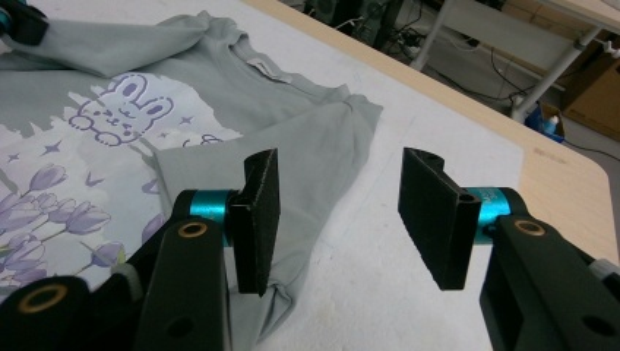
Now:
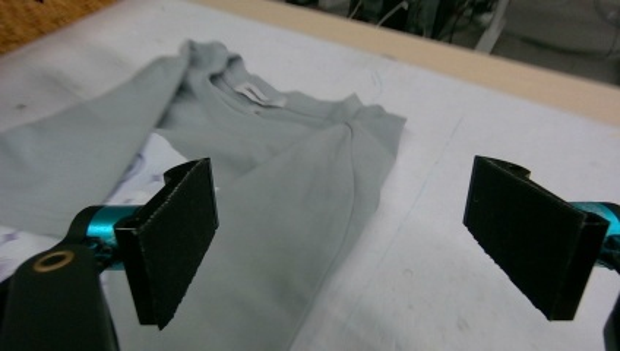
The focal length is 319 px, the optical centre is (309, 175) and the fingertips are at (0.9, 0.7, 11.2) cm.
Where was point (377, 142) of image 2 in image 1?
[364, 120]
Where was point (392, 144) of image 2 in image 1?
[374, 123]
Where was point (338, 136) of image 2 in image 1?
[341, 110]
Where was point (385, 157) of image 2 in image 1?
[369, 131]
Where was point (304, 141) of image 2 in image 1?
[314, 110]
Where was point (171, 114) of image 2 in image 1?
[193, 70]
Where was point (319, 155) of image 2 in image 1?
[329, 120]
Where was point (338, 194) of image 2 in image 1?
[343, 148]
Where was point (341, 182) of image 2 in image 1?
[345, 140]
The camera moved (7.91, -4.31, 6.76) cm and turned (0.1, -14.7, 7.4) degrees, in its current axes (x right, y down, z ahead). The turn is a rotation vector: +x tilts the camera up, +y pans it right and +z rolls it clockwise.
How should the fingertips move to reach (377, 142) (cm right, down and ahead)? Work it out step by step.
Match in image 1: (364, 120)
Lens distortion: small
With the camera's turn undone = (364, 120) rotated by (-0.1, 14.7, -7.4) degrees = (445, 104)
Disparity in x = 445 − 377 = 68 px
Pixels from centre = 445 − 309 = 136 px
Depth = (focal length × move right − pixels from centre × move ahead) / disparity = (319 × 7.91 − 136 × 6.76) / 68 = (2523.29 − 919.36) / 68 = 1603.93 / 68 = 23.6 cm
Right of the camera = (x − centre x) × depth / focal length = (377 − 309) × 23.6 / 319 = 5.0 cm
Down from the camera = (y − centre y) × depth / focal length = (142 − 175) × 23.6 / 319 = -2.4 cm
Offset = (right, down, depth) − fingertips = (5.0, -2.4, 23.6) − (0.9, 0.7, 11.2) = (4.1, -3.1, 12.4) cm
If I closed now, would that point be between the fingertips? no
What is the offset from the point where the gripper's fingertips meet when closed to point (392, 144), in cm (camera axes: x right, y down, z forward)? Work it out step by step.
Match in image 1: (374, 123)
Lens distortion: small
With the camera's turn undone = (374, 123) rotated by (-0.1, 14.7, -7.4) degrees = (458, 105)
Disparity in x = 458 − 392 = 66 px
Pixels from centre = 458 − 309 = 149 px
Depth = (focal length × move right − pixels from centre × move ahead) / disparity = (319 × 7.91 − 149 × 6.76) / 66 = (2523.29 − 1007.24) / 66 = 1516.05 / 66 = 23.0 cm
Right of the camera = (x − centre x) × depth / focal length = (392 − 309) × 23.0 / 319 = 6.0 cm
Down from the camera = (y − centre y) × depth / focal length = (144 − 175) × 23.0 / 319 = -2.2 cm
Offset = (right, down, depth) − fingertips = (6.0, -2.2, 23.0) − (0.9, 0.7, 11.2) = (5.1, -2.9, 11.8) cm
If I closed now, would that point be between the fingertips? no
